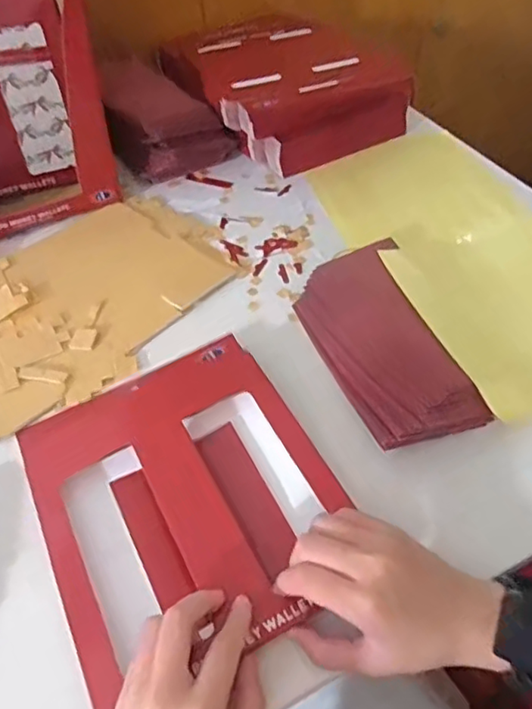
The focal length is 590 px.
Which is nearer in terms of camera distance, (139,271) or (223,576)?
(223,576)

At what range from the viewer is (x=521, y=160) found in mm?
1550

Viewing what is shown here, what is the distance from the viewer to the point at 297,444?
441mm

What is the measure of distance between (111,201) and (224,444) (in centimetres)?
34.3

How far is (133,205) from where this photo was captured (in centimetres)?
66.7

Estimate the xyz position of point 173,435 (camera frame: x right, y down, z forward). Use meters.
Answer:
(-0.068, 0.059, 0.438)

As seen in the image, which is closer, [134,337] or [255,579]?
[255,579]

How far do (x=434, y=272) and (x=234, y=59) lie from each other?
40.3 cm

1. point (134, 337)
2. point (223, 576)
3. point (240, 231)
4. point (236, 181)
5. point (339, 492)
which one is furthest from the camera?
point (236, 181)

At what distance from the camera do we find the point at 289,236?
24.69 inches

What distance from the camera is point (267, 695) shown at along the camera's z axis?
34.5 centimetres

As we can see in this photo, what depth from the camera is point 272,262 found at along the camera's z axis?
0.601 meters

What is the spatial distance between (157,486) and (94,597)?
0.078 metres

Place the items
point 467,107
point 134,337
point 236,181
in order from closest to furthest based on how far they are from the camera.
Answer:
point 134,337 < point 236,181 < point 467,107

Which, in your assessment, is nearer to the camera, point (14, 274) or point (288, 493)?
point (288, 493)

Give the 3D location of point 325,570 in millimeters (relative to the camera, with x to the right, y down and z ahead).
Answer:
(35, 125, 347)

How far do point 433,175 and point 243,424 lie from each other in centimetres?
41.8

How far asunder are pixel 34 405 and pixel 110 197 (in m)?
0.278

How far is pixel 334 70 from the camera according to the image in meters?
0.661

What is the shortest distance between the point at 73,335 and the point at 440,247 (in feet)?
1.203

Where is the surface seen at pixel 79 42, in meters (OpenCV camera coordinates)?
(-0.173, -0.290, 0.539)

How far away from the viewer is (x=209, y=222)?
0.649 m

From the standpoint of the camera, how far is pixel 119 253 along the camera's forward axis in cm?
59.4
